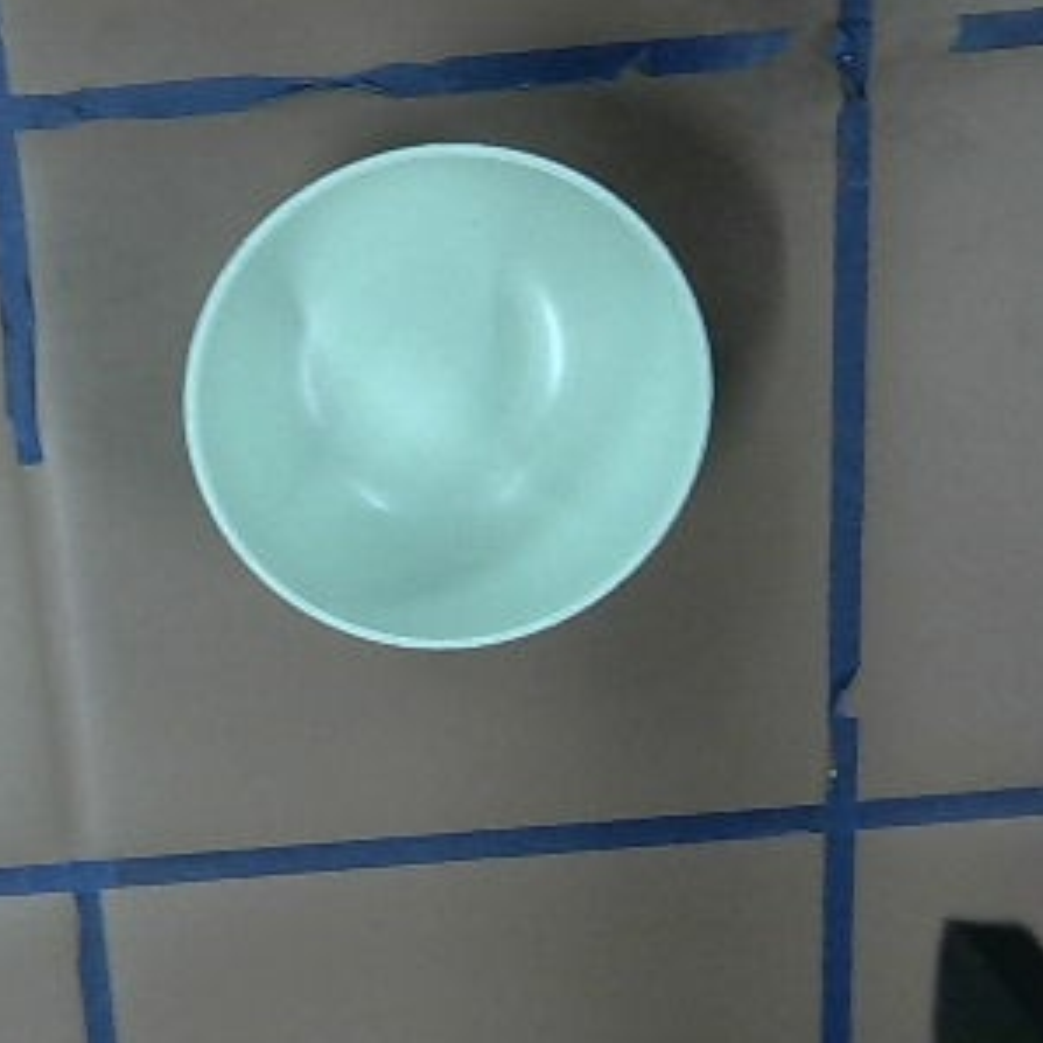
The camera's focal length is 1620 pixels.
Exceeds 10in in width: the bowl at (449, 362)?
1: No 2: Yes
1
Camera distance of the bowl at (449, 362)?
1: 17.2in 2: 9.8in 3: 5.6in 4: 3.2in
1
